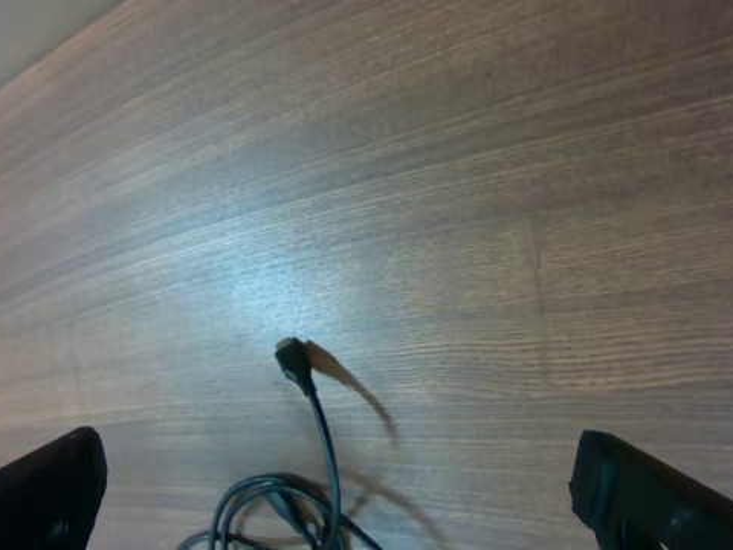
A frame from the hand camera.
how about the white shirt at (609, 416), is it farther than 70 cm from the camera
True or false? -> I can't spot any white shirt.
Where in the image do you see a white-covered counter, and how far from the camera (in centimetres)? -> I can't find the white-covered counter in this picture.
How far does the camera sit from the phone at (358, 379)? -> I can't tell, because I don't see any phone.
